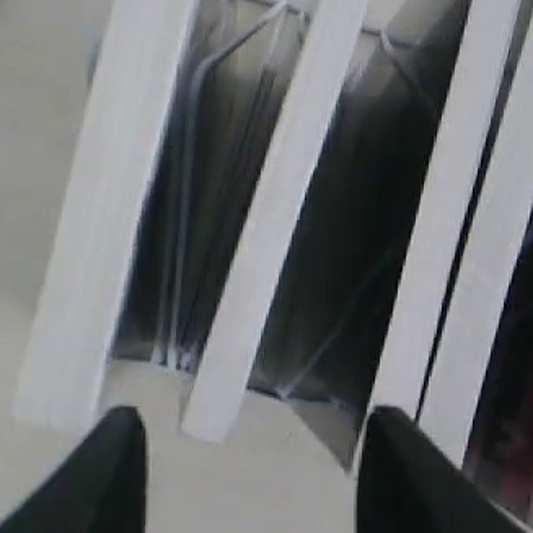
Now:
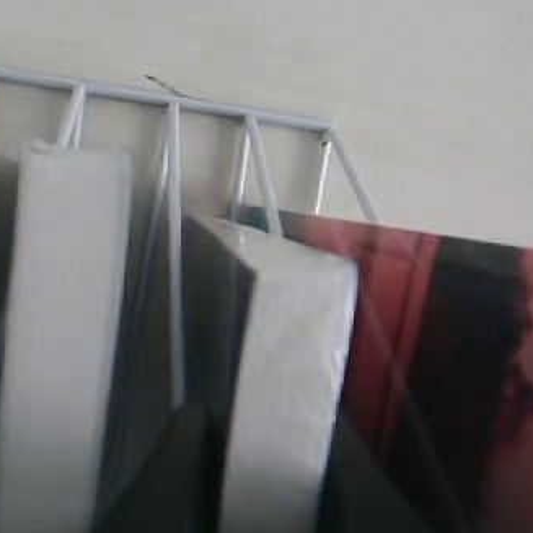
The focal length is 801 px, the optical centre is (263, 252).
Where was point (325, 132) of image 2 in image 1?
hidden
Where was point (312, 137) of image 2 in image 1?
hidden
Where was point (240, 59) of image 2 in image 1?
hidden
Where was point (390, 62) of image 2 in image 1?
out of view
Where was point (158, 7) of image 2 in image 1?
out of view
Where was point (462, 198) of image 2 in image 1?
out of view
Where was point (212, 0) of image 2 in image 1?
out of view
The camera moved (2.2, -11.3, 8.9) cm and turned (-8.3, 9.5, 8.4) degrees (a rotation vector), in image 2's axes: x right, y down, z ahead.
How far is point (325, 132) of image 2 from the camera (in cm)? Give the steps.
Match in image 1: hidden, so can't triangulate
Depth ≈ 31.0 cm
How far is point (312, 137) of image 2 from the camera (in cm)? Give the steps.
Match in image 1: hidden, so can't triangulate
Depth ≈ 31.0 cm
